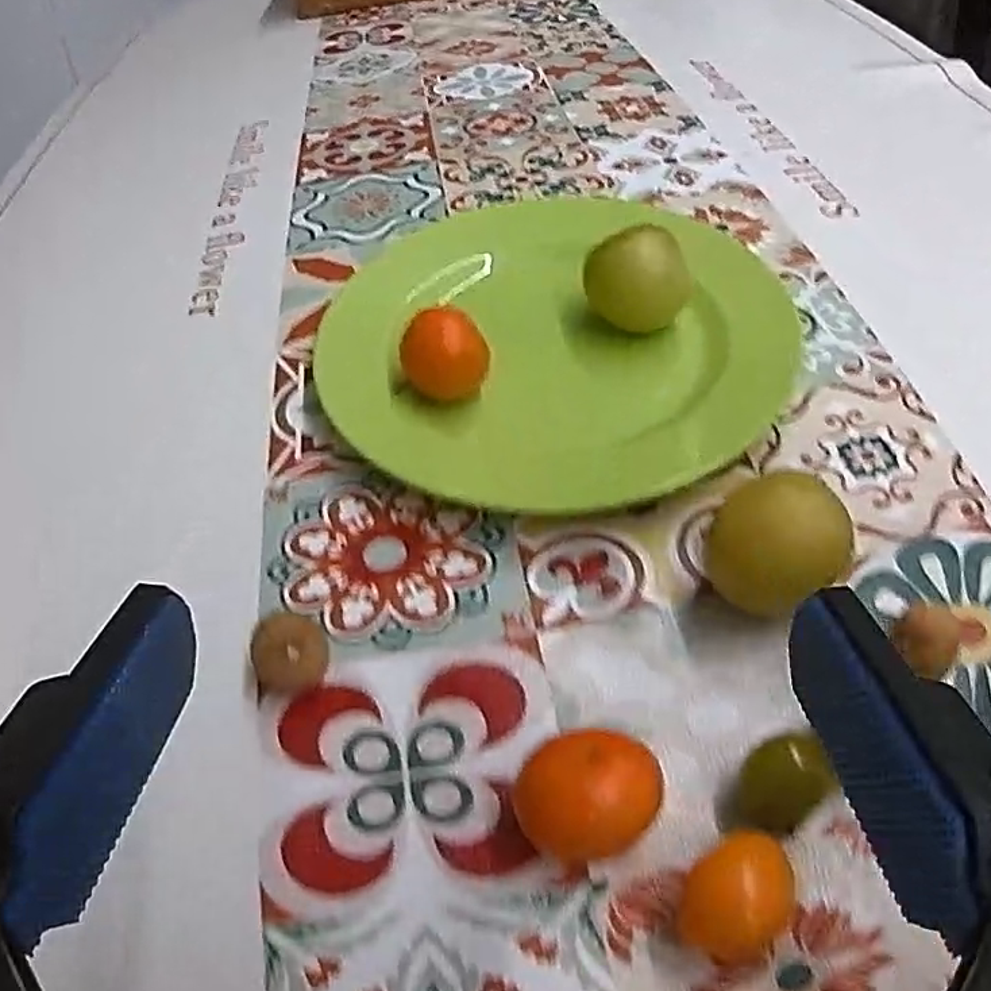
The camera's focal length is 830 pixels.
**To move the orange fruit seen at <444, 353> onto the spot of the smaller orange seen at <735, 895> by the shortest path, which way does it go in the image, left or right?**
right

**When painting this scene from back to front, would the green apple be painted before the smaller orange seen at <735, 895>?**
yes

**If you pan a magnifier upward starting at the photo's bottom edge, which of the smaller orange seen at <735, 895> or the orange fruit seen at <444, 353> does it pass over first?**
the smaller orange

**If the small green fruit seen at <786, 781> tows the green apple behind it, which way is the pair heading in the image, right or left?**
right

